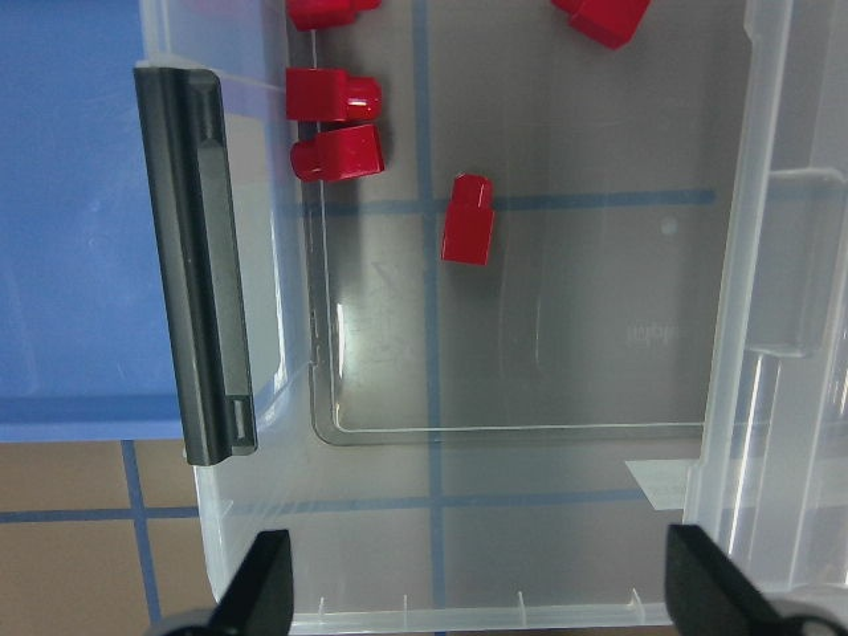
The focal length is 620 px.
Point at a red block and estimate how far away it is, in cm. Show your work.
Position in the image: (468, 220)
Endpoints: (464, 262), (475, 174)
Apparent size = sqrt((475 - 464)**2 + (262 - 174)**2) = 89 px
Physical size ~ 5.9 cm
Depth = focal length * physical size / apparent size = 620 * 5.9 / 89 = 41.1 cm
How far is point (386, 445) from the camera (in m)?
0.49
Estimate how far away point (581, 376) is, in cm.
47.6
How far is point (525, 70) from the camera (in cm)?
41.4
